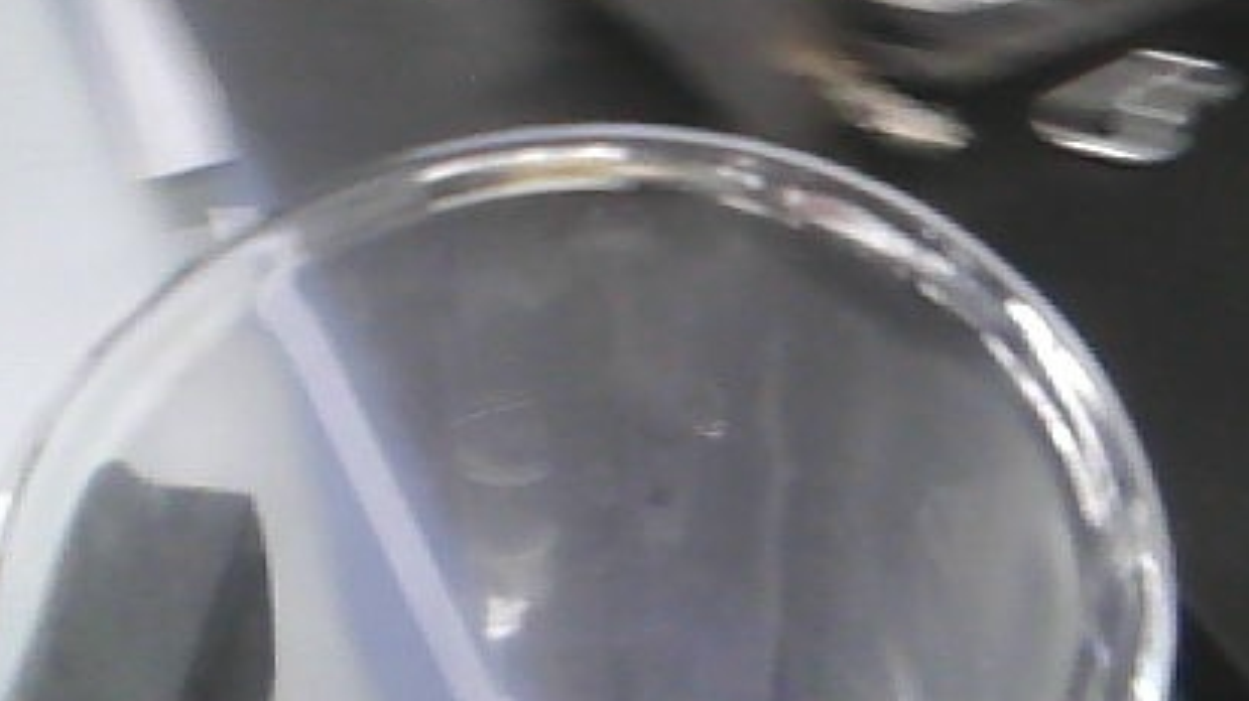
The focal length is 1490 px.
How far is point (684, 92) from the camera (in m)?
0.641
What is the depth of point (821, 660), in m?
0.123
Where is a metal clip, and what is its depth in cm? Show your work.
Position in the image: (1129, 110)
Endpoints: (1032, 108), (1211, 108)
Size in pixels = 1211 - 1032 = 179 px
Real size ≈ 8.2 cm
Depth = focal length × real size / size in pixels = 1490 × 8.2 / 179 = 68.3 cm
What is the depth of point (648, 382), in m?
0.128
